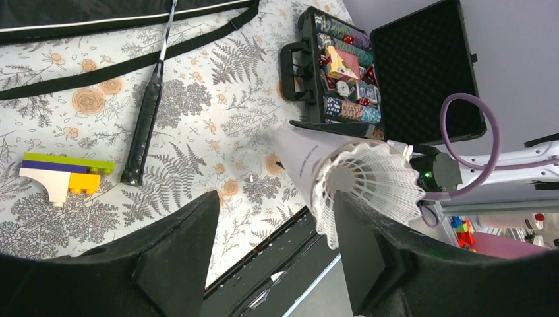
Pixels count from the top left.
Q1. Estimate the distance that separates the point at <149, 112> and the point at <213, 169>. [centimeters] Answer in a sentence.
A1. The distance from the point at <149, 112> to the point at <213, 169> is 13.8 centimeters.

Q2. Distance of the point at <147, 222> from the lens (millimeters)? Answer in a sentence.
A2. The camera sees the point at <147, 222> at a depth of 423 millimeters.

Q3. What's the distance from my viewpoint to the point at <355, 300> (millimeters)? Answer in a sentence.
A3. The point at <355, 300> appears at a camera distance of 108 millimeters.

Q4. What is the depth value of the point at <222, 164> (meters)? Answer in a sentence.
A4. In this image, the depth of the point at <222, 164> is roughly 0.509 meters.

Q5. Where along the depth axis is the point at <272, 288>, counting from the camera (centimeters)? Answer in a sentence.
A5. The range from the camera to the point at <272, 288> is 51.2 centimeters.

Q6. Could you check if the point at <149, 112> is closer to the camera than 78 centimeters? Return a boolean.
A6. True

